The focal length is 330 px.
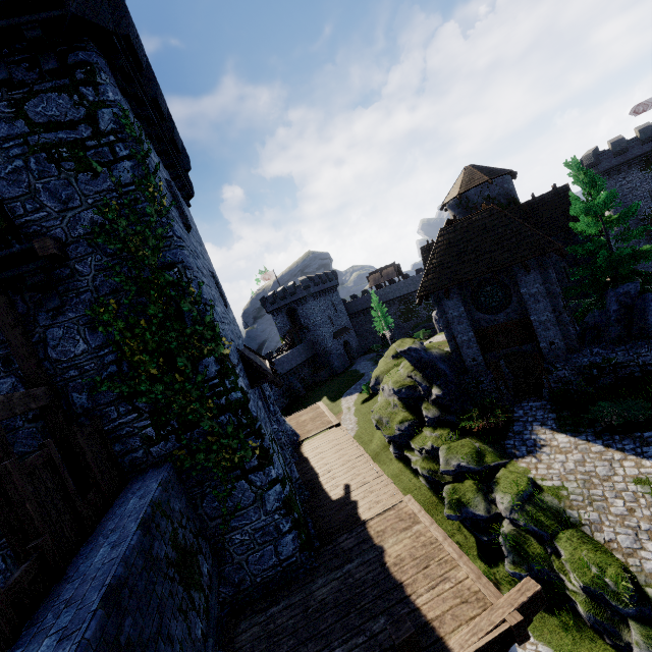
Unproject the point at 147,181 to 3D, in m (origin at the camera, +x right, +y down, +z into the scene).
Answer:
(-4.21, -3.40, 7.68)

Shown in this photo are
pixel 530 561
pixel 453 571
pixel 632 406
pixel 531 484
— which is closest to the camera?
pixel 453 571

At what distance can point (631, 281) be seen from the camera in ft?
49.3

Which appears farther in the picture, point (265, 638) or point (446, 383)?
point (446, 383)

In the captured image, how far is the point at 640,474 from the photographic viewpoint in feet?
37.9

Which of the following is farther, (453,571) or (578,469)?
(578,469)

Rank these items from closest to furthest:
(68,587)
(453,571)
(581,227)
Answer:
(68,587)
(453,571)
(581,227)

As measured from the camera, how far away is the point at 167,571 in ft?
17.1

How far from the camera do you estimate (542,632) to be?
33.1ft

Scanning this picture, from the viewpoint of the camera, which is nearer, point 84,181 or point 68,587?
point 68,587

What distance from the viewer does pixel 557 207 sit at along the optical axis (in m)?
25.0

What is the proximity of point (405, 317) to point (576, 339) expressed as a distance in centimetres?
4681

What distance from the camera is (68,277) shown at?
24.2ft

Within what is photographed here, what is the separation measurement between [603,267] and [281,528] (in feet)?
61.5

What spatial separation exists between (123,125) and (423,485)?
1986 centimetres

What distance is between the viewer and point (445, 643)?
17.9 ft

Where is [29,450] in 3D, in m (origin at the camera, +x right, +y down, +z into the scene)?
(-6.54, 2.75, 7.18)

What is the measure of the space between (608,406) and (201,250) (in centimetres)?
1807

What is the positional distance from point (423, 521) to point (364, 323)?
5984cm

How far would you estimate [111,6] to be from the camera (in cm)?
919

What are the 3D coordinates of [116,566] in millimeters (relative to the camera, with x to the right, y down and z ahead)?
(-2624, 3020, 4086)

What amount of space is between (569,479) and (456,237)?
41.2 ft

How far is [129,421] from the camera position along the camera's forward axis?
7590mm
